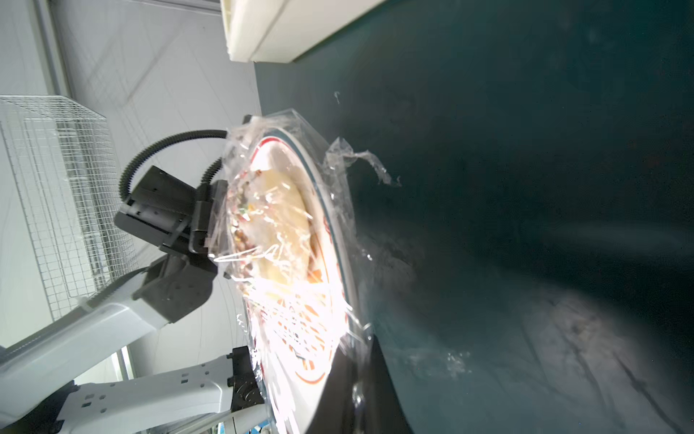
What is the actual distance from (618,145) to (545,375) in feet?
0.266

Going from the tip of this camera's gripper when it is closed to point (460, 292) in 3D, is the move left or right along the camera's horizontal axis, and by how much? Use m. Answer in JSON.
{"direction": "right", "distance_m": 0.053}

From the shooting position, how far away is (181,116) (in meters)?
0.601

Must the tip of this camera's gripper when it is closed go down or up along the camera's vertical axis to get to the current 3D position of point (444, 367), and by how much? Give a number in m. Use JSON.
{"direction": "down", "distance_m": 0.033}

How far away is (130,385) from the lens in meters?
0.334

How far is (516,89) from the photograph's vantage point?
8.9 cm

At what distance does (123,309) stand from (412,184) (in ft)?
1.040

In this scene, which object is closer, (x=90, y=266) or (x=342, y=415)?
(x=342, y=415)

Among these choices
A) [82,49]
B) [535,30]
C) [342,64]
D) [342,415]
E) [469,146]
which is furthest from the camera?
[82,49]

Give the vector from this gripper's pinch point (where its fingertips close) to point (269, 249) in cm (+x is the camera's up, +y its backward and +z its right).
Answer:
(3.5, -2.6, -4.4)

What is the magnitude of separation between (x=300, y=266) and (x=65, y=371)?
341 millimetres

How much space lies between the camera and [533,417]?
0.101 m

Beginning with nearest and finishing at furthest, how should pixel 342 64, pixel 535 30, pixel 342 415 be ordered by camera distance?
pixel 342 415 < pixel 535 30 < pixel 342 64

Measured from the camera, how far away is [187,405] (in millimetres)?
337

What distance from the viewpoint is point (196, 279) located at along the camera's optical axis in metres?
0.274

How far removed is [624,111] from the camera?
67 millimetres

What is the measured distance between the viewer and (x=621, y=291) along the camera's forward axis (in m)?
0.072

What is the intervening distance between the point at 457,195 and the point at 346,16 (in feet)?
0.452

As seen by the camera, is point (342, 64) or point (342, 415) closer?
point (342, 415)

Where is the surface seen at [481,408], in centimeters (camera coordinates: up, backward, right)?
(-9.2, -12.4, 6.8)

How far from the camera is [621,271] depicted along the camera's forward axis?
0.072 metres

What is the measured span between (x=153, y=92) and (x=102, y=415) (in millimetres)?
593

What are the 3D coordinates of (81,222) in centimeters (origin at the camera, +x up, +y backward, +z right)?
(-1.5, -51.0, -56.1)

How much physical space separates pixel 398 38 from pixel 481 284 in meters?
0.131

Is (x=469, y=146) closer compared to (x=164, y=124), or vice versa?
(x=469, y=146)

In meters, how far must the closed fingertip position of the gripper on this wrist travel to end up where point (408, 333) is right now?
0.090

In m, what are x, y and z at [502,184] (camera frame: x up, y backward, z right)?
(0.012, -0.098, 0.063)
